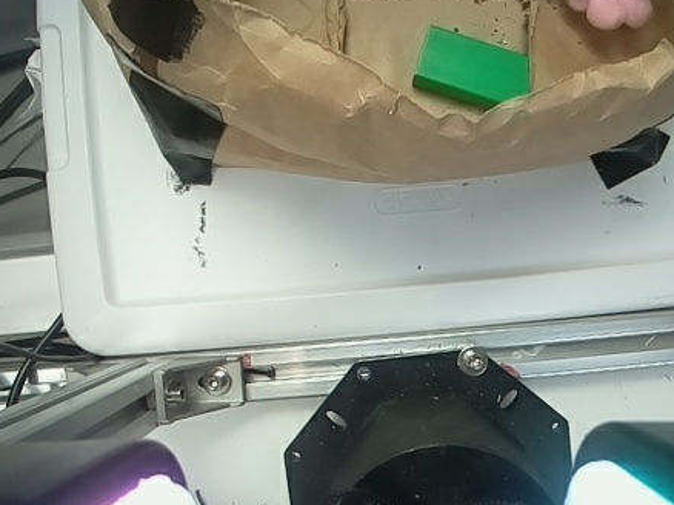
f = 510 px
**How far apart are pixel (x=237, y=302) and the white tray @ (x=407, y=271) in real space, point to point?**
99 millimetres

